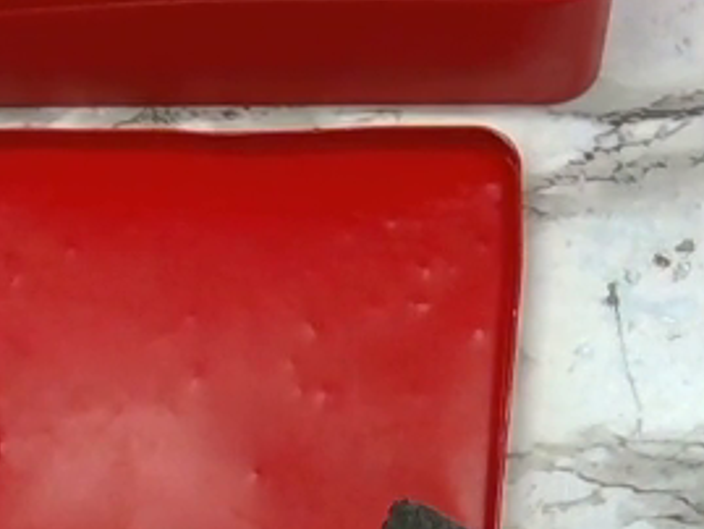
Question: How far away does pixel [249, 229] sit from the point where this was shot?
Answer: 358 mm

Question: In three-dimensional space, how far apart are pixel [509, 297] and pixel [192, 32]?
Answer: 118 mm

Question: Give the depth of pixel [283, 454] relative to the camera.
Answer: 331 mm

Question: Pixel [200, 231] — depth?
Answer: 359 mm

